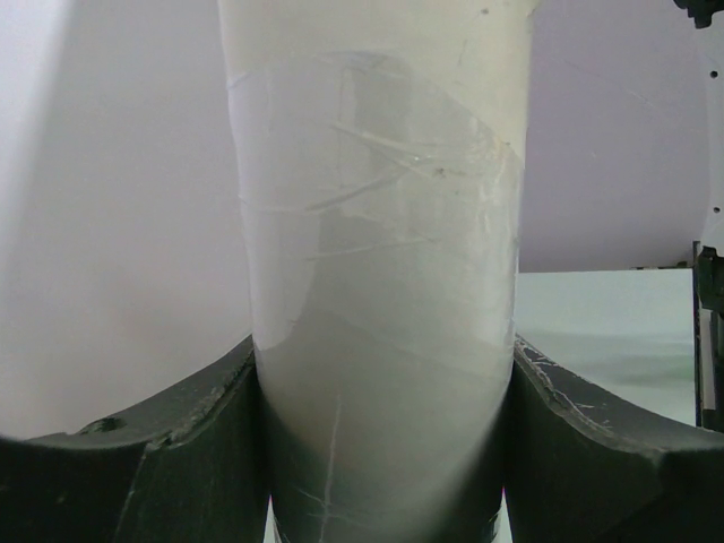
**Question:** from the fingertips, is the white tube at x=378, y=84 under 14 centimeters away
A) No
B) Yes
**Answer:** B

